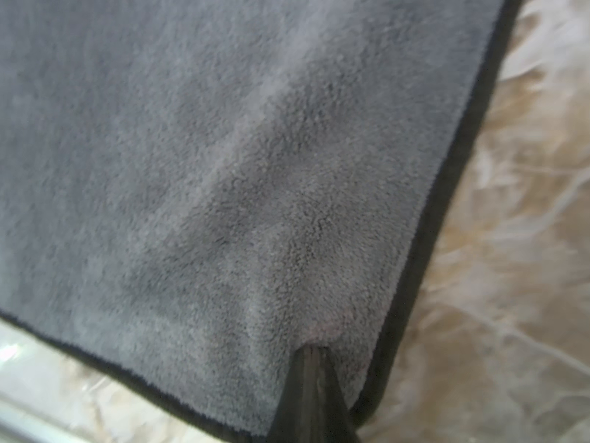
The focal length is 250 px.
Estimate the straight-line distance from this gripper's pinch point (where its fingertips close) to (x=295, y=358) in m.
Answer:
0.014

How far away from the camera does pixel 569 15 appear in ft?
0.240

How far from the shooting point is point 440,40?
8.0 centimetres

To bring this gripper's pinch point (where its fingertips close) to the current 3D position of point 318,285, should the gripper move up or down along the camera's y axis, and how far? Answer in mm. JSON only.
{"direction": "up", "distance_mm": 28}

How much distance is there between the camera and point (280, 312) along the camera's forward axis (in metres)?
0.096

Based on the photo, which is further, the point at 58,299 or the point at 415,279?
the point at 58,299

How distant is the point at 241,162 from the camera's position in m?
0.091

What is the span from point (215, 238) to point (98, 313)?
6.4 centimetres

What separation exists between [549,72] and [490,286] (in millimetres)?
69

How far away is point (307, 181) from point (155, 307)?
0.078m

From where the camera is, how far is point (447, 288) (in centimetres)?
8.6

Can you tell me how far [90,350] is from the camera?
11.8 cm

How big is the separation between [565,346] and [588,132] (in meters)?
0.067

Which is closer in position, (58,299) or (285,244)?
(285,244)

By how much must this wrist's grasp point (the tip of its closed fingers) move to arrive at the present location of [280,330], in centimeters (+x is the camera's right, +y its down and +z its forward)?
(-1.3, -1.1, 0.1)

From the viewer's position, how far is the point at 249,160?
0.091 meters

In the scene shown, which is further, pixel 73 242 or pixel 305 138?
pixel 73 242

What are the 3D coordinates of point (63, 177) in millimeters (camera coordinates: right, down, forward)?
(-94, -17, 108)

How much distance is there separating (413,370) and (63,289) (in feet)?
0.487

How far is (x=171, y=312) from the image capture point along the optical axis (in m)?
0.105

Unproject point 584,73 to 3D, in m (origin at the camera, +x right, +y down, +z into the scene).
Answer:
(0.093, -0.044, 0.073)

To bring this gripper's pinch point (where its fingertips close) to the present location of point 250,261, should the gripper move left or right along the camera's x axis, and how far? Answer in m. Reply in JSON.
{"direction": "left", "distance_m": 0.024}

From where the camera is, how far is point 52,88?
0.107 meters

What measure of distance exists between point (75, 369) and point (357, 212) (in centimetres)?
14.4

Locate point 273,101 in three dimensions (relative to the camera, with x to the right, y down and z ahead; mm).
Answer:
(-7, -39, 87)
